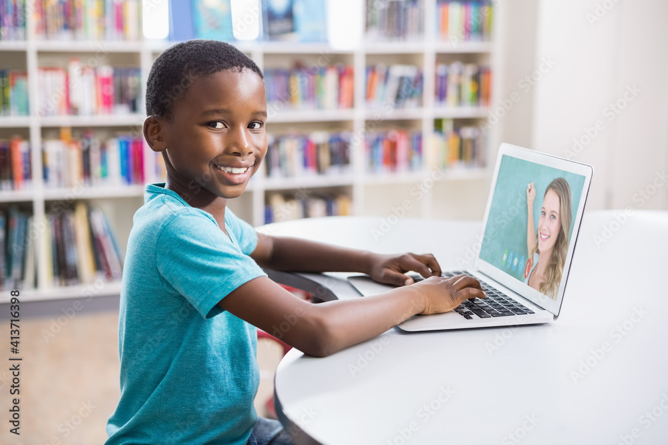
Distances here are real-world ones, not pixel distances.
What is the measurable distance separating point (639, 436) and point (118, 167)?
9.19 ft

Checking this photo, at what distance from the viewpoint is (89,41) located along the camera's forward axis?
293 centimetres

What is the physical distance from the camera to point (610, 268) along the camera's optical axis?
129 cm

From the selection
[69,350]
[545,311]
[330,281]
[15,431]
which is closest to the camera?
[545,311]

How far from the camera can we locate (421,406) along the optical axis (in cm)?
74

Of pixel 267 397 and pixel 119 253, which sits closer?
pixel 267 397

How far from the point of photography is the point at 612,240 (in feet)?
4.72

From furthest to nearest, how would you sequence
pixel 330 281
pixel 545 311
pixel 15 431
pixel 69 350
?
pixel 69 350, pixel 15 431, pixel 330 281, pixel 545 311

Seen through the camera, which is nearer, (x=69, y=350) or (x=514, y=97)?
(x=69, y=350)

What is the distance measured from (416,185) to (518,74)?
0.84 m

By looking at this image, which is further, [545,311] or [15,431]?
[15,431]

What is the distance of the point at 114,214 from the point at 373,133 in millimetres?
1473

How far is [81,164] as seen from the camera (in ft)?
9.86

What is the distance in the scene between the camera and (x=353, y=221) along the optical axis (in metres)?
1.73

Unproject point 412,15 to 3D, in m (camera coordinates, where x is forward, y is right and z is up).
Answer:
(3.40, 0.42, 1.12)

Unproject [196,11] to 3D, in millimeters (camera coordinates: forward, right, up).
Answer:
(3098, -678, 1041)

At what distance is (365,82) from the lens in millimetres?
3402

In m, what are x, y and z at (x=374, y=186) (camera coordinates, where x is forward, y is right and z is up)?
(3.77, 0.24, 0.22)

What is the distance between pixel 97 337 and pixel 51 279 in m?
0.41

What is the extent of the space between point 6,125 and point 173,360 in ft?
7.84

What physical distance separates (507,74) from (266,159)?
1472 millimetres

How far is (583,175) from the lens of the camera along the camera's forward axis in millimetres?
964

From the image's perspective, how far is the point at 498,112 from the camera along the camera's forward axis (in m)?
3.64
